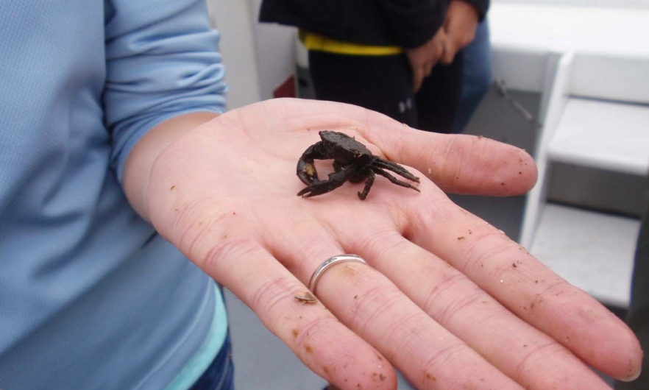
Identify whichever of the small dark crab and the silver ring lies farther from the camera.
the small dark crab

Relative to the camera, is the spot at pixel <321, 318> farther off than the spot at pixel <127, 309>? (yes/no)
no

What's the camera depth reading for the spot at pixel <419, 23>? Answer in millimeters.
357 millimeters

